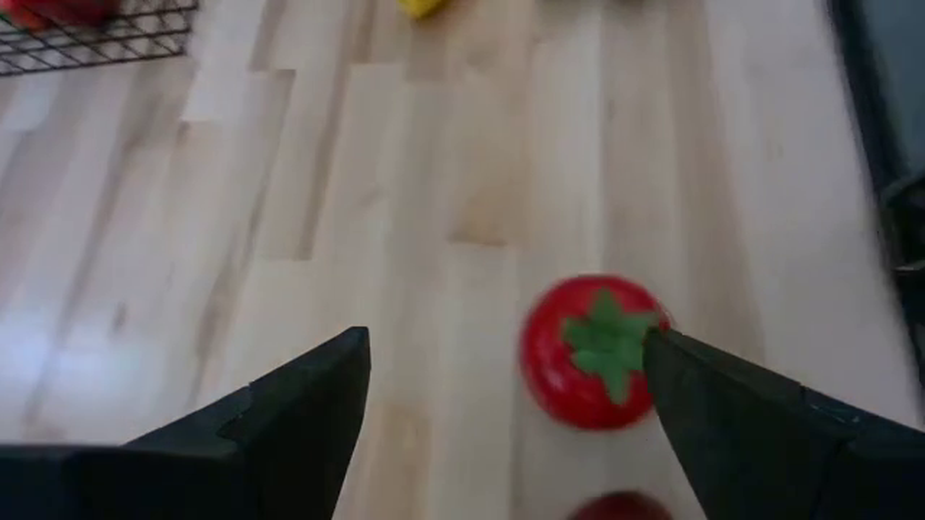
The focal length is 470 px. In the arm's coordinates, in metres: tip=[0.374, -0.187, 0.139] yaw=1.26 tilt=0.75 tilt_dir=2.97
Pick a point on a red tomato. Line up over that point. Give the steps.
Red tomato: pixel (570, 392)
Spot straight below the gripper: (522, 407)
Error right in the picture ≈ 0.021 m
Error up in the picture ≈ 0.000 m
Picture right, in the arm's axes = (cos(yaw), sin(yaw)) = (cos(1.26), sin(1.26)) = (0.306, 0.952)
Picture up, in the arm's axes = (-sin(yaw), cos(yaw)) = (-0.952, 0.306)
Move = error right × picture right + error up × picture up = 0.021 × (0.306, 0.952) + 0.000 × (-0.952, 0.306) = (0.006, 0.020) m
Target = tip + move = (0.374, -0.187) + (0.006, 0.020) = (0.380, -0.167) m
Length of the move = √(0.006² + 0.020²) = 0.021 m
Lined up before moving (within 0.02 m)? 0.021 ≥ 0.02, so no
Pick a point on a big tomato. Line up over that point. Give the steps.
Big tomato: pixel (593, 318)
Spot straight below the gripper: (522, 407)
Error right in the picture ≈ 0.031 m
Error up in the picture ≈ 0.028 m
Picture right, in the arm's axes = (cos(yaw), sin(yaw)) = (cos(1.26), sin(1.26)) = (0.306, 0.952)
Picture up, in the arm's axes = (-sin(yaw), cos(yaw)) = (-0.952, 0.306)
Move = error right × picture right + error up × picture up = 0.031 × (0.306, 0.952) + 0.028 × (-0.952, 0.306) = (-0.017, 0.038) m
Target = tip + move = (0.374, -0.187) + (-0.017, 0.038) = (0.357, -0.149) m
Length of the move = √((-0.017)² + 0.038²) = 0.042 m
Lined up before moving (within 0.02 m)? 0.042 ≥ 0.02, so no
